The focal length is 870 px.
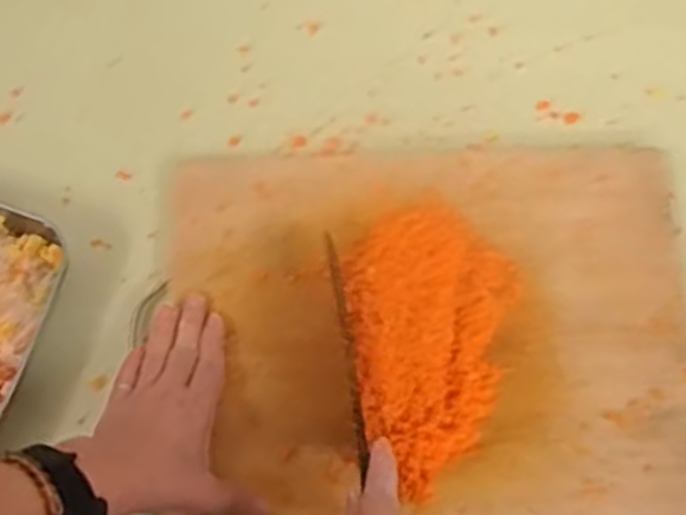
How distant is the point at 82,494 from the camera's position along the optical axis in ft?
1.524

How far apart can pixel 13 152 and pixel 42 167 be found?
0.028m

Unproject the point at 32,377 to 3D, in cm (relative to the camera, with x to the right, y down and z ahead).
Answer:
(-22.2, 8.6, 61.3)

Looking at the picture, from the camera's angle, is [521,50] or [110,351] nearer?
[110,351]

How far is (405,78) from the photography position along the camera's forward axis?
693 mm

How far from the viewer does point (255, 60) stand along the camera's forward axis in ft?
2.283

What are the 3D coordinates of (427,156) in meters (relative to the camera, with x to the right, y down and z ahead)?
(0.065, -0.077, 0.668)

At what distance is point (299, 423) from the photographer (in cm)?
59.7

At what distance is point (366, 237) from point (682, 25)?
31.7 cm

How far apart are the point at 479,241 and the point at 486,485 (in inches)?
6.71

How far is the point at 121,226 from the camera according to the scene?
2.149 ft

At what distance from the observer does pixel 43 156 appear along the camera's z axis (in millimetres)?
670

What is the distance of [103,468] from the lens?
47.6 centimetres

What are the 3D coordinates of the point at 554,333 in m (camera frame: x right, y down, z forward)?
(0.149, 0.053, 0.622)

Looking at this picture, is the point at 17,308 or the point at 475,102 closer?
the point at 17,308

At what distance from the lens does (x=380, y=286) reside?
2.006ft

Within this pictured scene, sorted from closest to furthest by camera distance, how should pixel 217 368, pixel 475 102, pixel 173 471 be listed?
pixel 173 471
pixel 217 368
pixel 475 102

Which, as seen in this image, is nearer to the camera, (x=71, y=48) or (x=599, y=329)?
(x=599, y=329)

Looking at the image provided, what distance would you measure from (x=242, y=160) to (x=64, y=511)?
304mm

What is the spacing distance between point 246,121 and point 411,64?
0.457 ft

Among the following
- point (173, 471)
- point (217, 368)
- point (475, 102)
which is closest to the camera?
point (173, 471)

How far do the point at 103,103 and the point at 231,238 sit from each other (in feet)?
0.528

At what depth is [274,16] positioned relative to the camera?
0.706m
